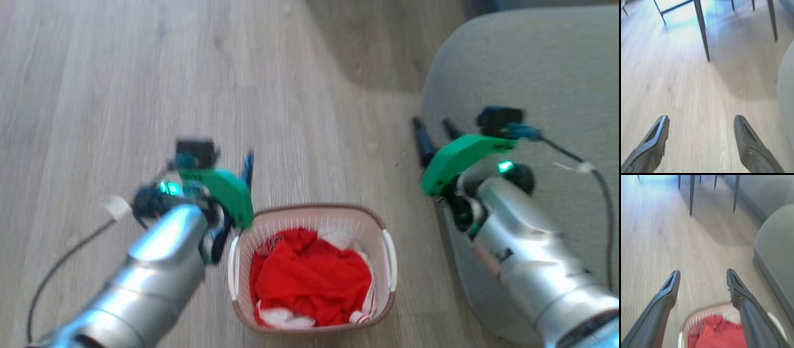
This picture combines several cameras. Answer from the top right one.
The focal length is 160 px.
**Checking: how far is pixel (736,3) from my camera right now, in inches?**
Pixel (736,3) sits about 55.2 inches away.

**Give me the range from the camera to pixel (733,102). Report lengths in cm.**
I'd estimate 70.4 centimetres.

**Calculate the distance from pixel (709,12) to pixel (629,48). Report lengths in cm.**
It's about 82.6 centimetres.

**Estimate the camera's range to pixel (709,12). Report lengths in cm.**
I'd say 146.4 centimetres.

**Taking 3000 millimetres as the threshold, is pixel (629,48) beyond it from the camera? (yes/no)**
no

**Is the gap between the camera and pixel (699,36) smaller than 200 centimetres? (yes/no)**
yes

